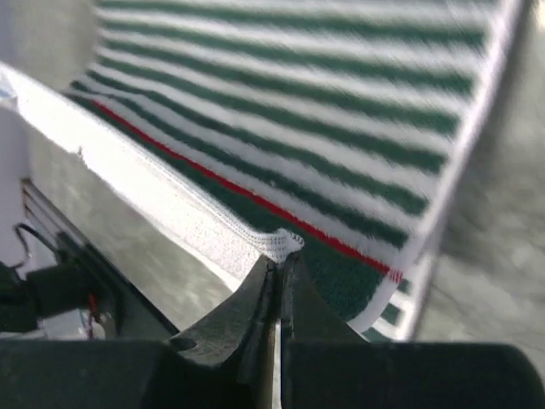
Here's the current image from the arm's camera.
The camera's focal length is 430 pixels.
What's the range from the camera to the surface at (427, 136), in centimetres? 18 cm.
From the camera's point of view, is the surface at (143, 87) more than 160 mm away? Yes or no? Yes.
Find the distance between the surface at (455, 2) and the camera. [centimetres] 16 cm.
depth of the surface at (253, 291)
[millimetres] 106 mm.
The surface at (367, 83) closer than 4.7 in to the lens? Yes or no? No.
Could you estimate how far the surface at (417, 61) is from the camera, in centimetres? 18 cm.
